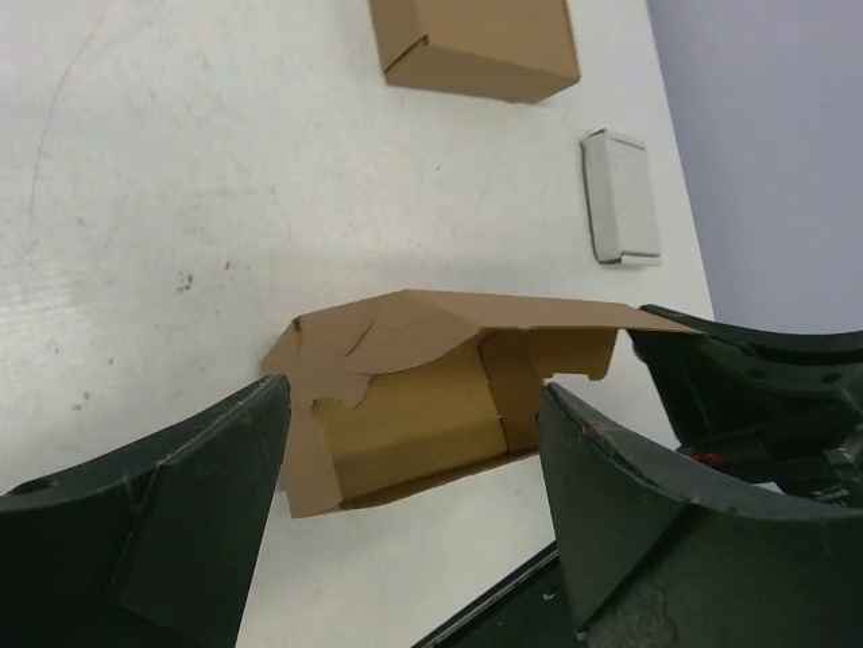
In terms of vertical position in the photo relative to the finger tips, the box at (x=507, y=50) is further up.
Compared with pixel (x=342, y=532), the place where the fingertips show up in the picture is higher.
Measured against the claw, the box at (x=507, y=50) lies right.
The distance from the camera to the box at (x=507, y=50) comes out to 0.408 meters.
